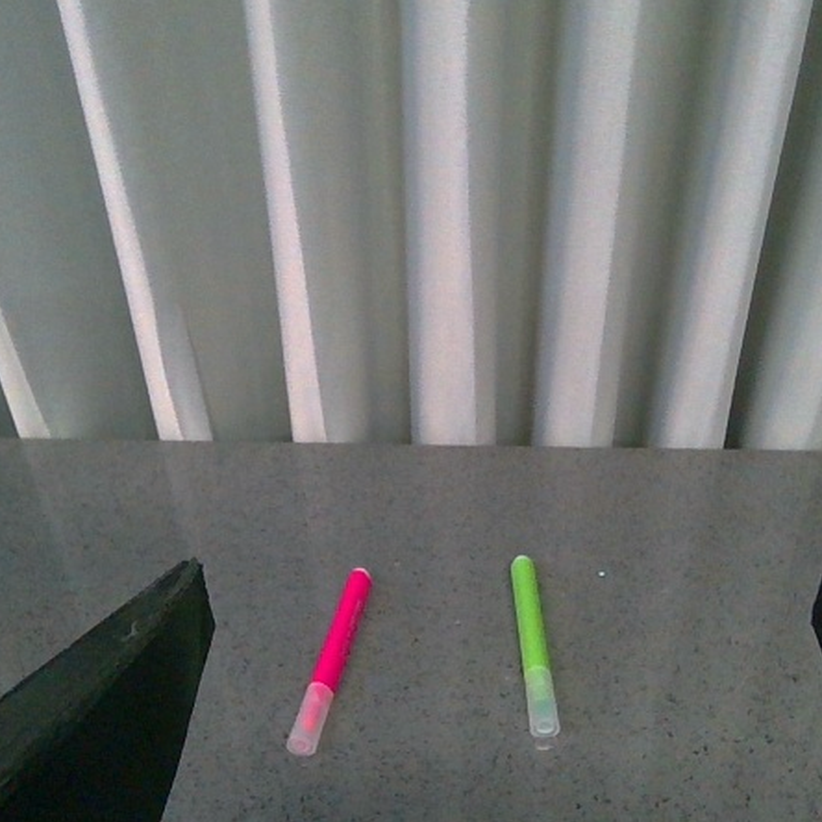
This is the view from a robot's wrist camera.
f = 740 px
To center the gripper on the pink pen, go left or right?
left

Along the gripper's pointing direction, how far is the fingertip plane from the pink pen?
22.7 centimeters

